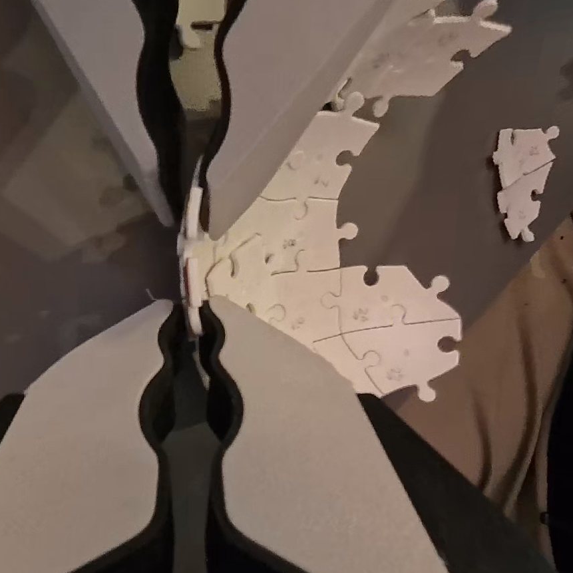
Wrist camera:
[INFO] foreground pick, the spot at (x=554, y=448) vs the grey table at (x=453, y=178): The grey table at (x=453, y=178).
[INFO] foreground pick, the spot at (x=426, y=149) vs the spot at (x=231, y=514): The spot at (x=231, y=514).
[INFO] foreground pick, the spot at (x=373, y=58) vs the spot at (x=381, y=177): The spot at (x=373, y=58).
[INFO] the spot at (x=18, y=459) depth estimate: 72mm.
